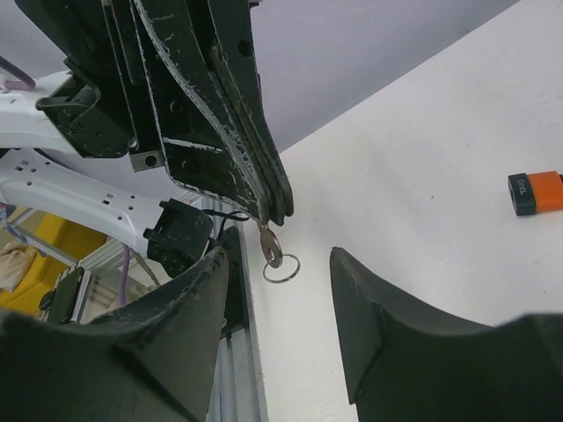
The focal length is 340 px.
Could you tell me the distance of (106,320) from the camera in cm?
7.1

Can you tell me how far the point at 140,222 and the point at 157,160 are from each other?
0.259m

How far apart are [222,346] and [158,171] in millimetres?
449

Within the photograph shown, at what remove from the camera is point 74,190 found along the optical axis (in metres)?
0.409

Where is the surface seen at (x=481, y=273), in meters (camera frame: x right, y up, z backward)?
(0.195, -0.059, -0.332)

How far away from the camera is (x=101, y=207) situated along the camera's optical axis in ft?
1.358

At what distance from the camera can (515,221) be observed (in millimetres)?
345

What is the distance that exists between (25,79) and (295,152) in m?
0.431

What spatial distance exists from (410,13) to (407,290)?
545 mm

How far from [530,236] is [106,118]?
0.393 meters

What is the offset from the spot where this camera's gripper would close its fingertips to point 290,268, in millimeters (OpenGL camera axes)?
(12, -58, -323)

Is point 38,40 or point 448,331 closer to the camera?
point 448,331

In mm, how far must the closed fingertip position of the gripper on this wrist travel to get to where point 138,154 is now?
97

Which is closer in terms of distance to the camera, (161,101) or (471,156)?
(161,101)

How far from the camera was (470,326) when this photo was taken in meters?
0.067

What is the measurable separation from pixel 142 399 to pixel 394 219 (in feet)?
1.325

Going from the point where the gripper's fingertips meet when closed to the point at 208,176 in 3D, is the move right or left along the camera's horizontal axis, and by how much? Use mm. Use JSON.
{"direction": "left", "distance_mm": 36}

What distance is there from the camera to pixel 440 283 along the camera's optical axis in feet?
1.141

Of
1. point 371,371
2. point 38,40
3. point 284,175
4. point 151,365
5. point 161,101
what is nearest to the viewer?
point 151,365

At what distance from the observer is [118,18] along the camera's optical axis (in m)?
0.151

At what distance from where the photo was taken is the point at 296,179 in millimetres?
595

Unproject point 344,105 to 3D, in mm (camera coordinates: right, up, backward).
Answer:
(132, 233, -733)

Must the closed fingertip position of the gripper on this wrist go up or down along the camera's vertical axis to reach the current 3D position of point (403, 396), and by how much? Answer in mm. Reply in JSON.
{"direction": "down", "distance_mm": 18}

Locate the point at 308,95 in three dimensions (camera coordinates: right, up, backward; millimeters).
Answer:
(53, 244, -706)

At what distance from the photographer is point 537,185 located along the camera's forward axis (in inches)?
13.11

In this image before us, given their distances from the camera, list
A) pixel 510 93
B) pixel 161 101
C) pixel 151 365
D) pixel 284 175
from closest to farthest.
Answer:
1. pixel 151 365
2. pixel 284 175
3. pixel 161 101
4. pixel 510 93
